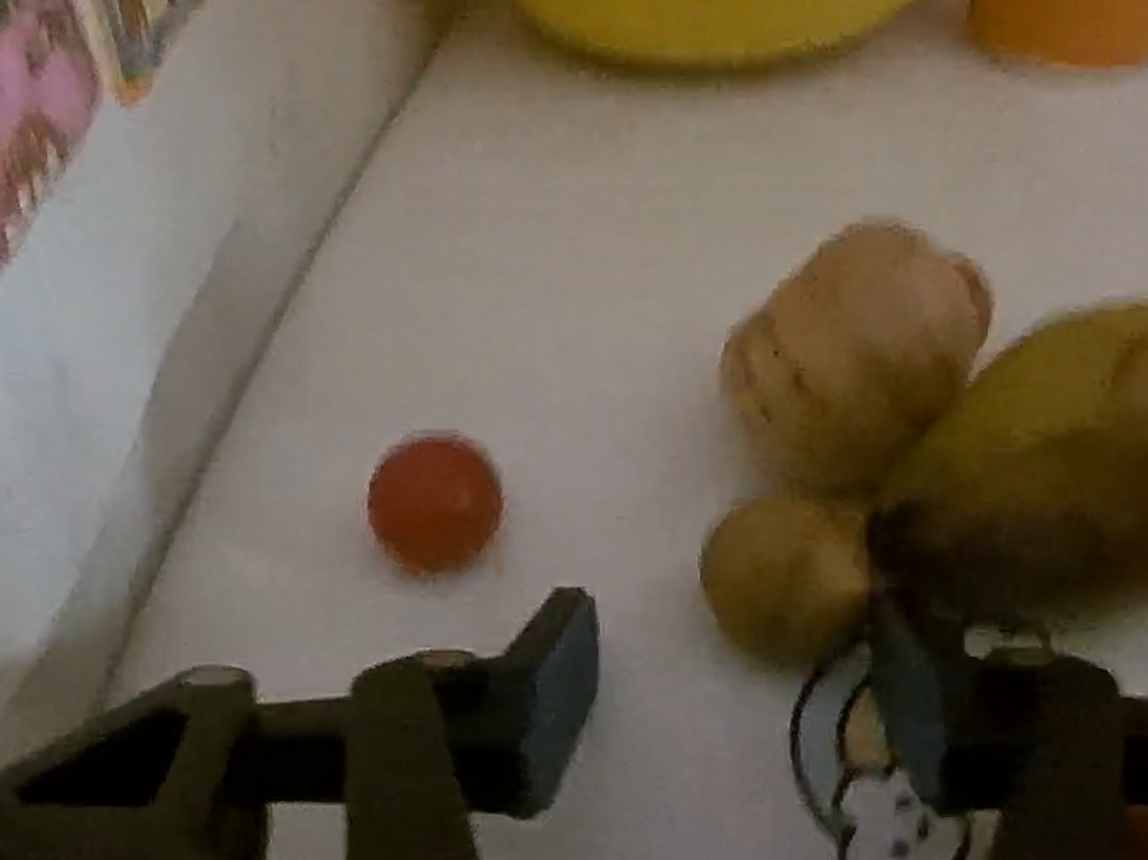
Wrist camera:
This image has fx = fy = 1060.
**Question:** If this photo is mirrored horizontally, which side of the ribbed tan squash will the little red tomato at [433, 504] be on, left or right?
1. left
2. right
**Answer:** 2. right

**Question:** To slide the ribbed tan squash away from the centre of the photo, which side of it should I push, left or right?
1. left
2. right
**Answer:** 1. left

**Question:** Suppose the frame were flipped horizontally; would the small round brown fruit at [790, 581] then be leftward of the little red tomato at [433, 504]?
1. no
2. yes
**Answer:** 2. yes

